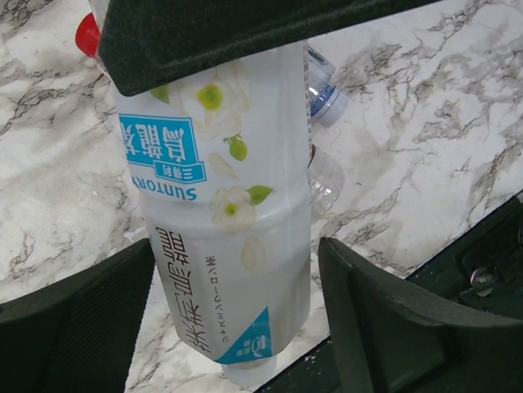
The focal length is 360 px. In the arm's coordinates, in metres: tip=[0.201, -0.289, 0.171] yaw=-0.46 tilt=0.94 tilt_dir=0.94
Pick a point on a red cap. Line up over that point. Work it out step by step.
Red cap: pixel (87, 37)
Going straight down, the gripper lands at: (235, 245)
Gap right in the image ~ -0.085 m
Gap up in the image ~ 0.140 m
Image right, in the arm's axes = (cos(yaw), sin(yaw)) = (cos(-0.46), sin(-0.46)) = (0.896, -0.444)
Image up, in the arm's axes = (-sin(yaw), cos(yaw)) = (0.444, 0.896)
Move = gap right * image right + gap up * image up = -0.085 * (0.896, -0.444) + 0.140 * (0.444, 0.896) = (-0.014, 0.163) m
New position = tip + move = (0.201, -0.289) + (-0.014, 0.163) = (0.187, -0.126) m
Length of the move = sqrt((-0.014)**2 + 0.163**2) = 0.164 m
Lined up before moving (within 0.02 m)? 0.164 >= 0.02, so no
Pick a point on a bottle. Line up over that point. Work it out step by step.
Bottle: pixel (215, 128)
Going straight down, the gripper lands at: (235, 245)
Gap right in the image ~ -0.016 m
Gap up in the image ~ 0.036 m
Image right, in the arm's axes = (cos(yaw), sin(yaw)) = (cos(-0.46), sin(-0.46)) = (0.896, -0.444)
Image up, in the arm's axes = (-sin(yaw), cos(yaw)) = (0.444, 0.896)
Move = gap right * image right + gap up * image up = -0.016 * (0.896, -0.444) + 0.036 * (0.444, 0.896) = (0.002, 0.039) m
New position = tip + move = (0.201, -0.289) + (0.002, 0.039) = (0.203, -0.250) m
Length of the move = sqrt(0.002**2 + 0.039**2) = 0.039 m
Lined up before moving (within 0.02 m)? 0.039 >= 0.02, so no
